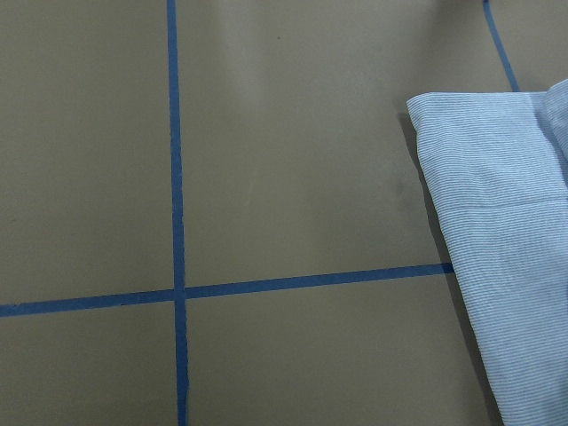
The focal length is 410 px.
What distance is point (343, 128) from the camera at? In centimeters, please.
About 43.8cm.

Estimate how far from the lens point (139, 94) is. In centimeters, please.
About 42.5cm.

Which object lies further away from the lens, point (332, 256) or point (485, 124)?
Point (485, 124).

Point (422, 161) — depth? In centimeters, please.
About 42.9cm.

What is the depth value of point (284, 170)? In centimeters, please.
About 41.3cm.

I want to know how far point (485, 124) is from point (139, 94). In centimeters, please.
About 37.2cm.

